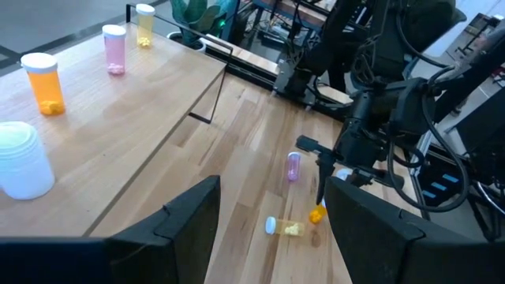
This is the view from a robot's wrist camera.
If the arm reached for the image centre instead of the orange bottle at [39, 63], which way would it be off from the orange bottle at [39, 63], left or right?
right
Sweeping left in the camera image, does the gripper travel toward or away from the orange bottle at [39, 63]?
toward
